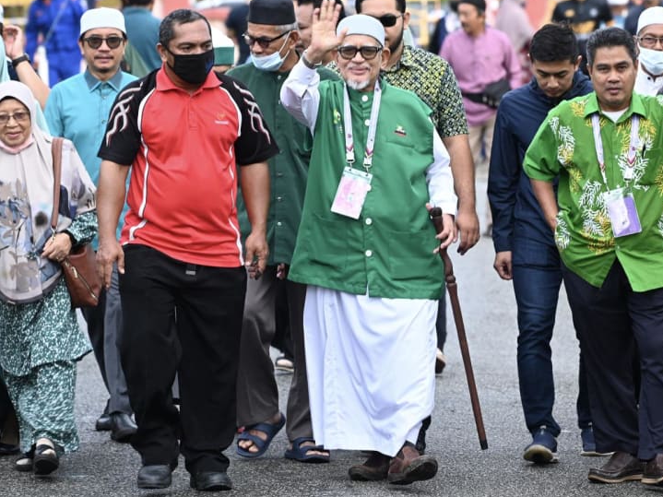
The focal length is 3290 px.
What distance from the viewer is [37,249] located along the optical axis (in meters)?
15.1

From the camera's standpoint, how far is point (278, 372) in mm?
20004

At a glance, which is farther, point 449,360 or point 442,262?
point 449,360

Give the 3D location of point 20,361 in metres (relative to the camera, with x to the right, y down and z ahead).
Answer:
(-1.44, 0.53, 15.26)

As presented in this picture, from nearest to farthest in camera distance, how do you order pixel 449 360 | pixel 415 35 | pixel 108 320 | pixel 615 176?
pixel 615 176 < pixel 108 320 < pixel 449 360 < pixel 415 35

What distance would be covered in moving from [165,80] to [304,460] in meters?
2.32

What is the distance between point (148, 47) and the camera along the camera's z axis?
23.3 metres

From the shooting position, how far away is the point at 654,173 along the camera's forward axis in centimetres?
1414

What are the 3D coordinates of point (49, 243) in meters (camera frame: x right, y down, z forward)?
(-1.29, -0.02, 15.10)

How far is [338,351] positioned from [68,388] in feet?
4.33

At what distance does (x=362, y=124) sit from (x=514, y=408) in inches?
145

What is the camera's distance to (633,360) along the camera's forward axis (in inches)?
616

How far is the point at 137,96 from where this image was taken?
14.2 meters

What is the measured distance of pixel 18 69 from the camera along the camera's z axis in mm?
18358

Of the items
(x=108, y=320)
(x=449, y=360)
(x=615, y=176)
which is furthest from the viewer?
(x=449, y=360)

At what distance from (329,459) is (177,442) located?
4.65ft

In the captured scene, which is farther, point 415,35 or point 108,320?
point 415,35

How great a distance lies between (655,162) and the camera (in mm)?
14137

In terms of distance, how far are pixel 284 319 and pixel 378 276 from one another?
4192 mm

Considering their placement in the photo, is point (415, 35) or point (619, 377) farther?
point (415, 35)

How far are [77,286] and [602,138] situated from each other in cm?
263

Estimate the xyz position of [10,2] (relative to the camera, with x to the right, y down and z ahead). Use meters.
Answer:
(-5.49, -4.21, 56.29)

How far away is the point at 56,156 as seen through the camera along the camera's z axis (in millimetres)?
15300
